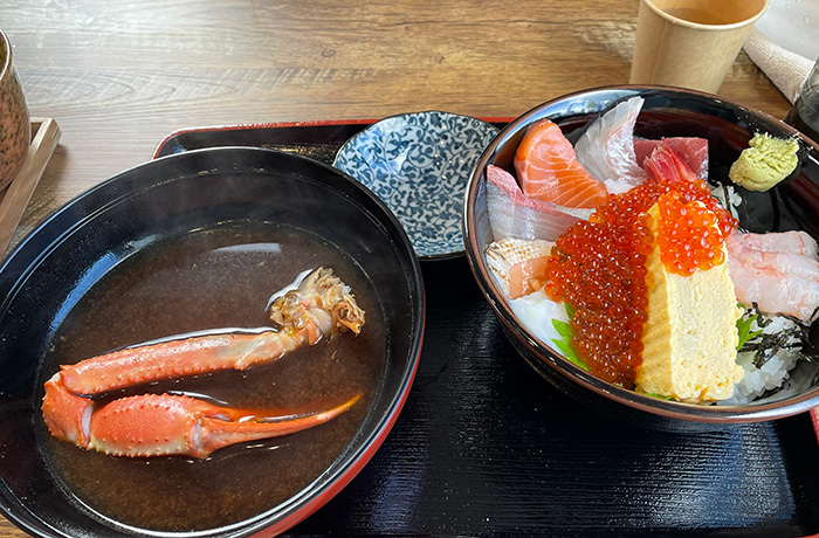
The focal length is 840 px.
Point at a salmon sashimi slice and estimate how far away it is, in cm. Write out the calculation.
Pixel: (555, 170)
Endpoints: (523, 136), (593, 207)
Size in the image = √((593 - 523)² + (207 - 136)²) = 100 px
True size ≈ 5.1 cm
Depth = focal length · true size / size in the image = 840 · 5.1 / 100 = 42.8 cm
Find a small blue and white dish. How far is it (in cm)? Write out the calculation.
Pixel: (420, 172)
Endpoints: (393, 116), (459, 254)
Size in the image = √((459 - 393)² + (254 - 116)²) = 153 px
True size ≈ 9.0 cm
Depth = focal length · true size / size in the image = 840 · 9.0 / 153 = 49.4 cm
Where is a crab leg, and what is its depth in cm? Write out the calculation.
Pixel: (194, 357)
Endpoints: (52, 434), (363, 315)
Size in the image = √((363 - 52)² + (434 - 315)²) = 333 px
True size ≈ 14.9 cm
Depth = focal length · true size / size in the image = 840 · 14.9 / 333 = 37.6 cm
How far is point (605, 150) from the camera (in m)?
0.430
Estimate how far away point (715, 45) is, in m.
0.479
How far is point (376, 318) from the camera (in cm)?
40.1
